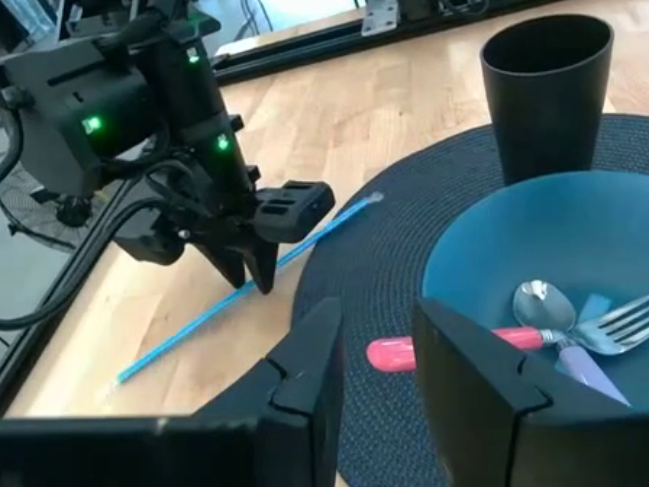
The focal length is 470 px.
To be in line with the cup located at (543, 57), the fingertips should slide 0.136 m right.
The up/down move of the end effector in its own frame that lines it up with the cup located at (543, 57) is 0.059 m up.
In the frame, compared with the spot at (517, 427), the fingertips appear higher.
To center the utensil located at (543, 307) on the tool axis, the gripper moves 0.118 m right and 0.084 m down.
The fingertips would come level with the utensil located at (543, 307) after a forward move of 0.153 m.
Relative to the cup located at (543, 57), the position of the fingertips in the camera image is lower.
